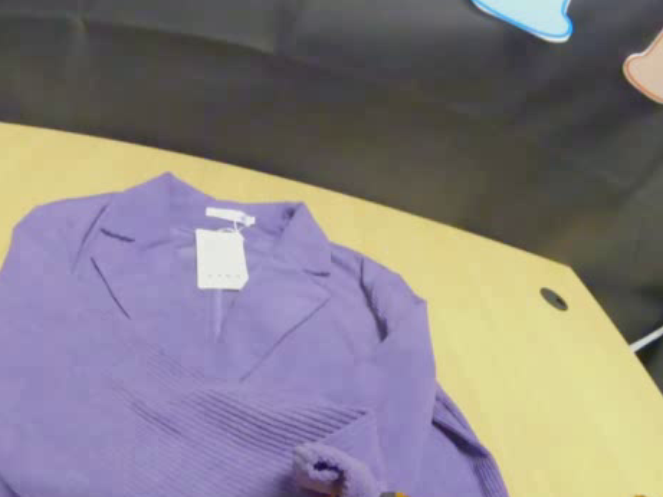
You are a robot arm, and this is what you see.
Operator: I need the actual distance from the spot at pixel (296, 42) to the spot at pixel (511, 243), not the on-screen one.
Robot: 549 millimetres
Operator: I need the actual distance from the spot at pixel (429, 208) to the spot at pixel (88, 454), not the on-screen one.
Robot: 688 millimetres
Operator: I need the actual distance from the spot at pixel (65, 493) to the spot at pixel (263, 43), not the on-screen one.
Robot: 659 millimetres
